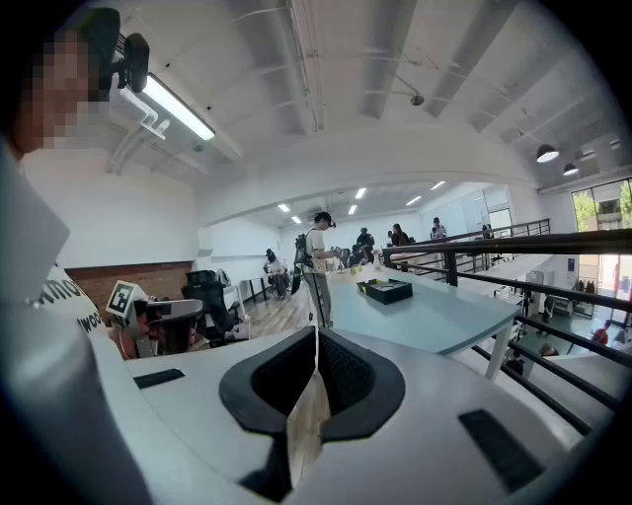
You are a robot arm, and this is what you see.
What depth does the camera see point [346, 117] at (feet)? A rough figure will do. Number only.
7
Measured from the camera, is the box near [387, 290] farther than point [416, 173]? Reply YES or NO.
NO.
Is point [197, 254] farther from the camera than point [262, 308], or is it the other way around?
point [262, 308]
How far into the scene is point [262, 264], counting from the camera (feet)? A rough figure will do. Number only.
17
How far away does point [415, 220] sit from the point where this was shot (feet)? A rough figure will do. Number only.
17
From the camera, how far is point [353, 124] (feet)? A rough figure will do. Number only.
7
